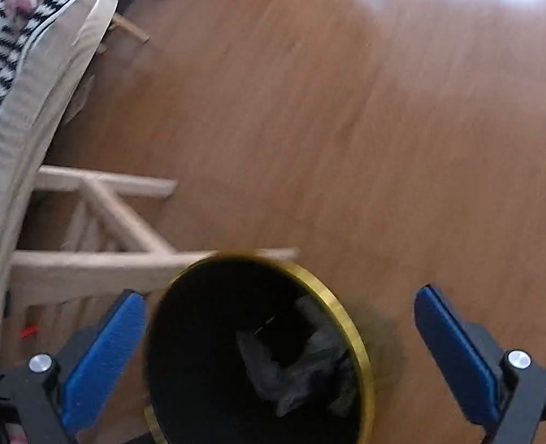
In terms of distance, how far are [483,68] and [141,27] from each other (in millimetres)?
1445

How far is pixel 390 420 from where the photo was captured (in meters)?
0.392

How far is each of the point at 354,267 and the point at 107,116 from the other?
113.7cm

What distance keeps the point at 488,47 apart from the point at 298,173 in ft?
1.419

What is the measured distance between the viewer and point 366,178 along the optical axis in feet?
1.708

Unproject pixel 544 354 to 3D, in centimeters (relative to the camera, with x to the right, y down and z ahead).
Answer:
(35.5, 18.4, 30.5)

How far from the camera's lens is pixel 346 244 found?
51.1cm

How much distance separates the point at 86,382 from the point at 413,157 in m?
0.513

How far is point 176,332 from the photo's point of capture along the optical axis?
35.6 cm

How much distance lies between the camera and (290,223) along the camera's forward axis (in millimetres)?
581

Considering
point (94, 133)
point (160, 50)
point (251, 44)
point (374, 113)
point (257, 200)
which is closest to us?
point (374, 113)

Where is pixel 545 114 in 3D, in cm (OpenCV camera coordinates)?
(42.6, -15.9, 37.2)

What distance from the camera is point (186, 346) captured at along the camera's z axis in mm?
366

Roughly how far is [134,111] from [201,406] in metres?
0.985

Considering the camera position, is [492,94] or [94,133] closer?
[492,94]

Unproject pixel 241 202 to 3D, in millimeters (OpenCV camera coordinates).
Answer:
(-62, -37, 653)

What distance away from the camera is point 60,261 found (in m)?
0.302

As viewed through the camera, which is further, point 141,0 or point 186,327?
point 141,0

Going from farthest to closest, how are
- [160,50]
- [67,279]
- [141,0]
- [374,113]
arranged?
[141,0]
[160,50]
[374,113]
[67,279]

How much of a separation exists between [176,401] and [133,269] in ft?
0.521

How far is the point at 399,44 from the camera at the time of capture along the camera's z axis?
54.4 cm

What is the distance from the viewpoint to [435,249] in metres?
0.431
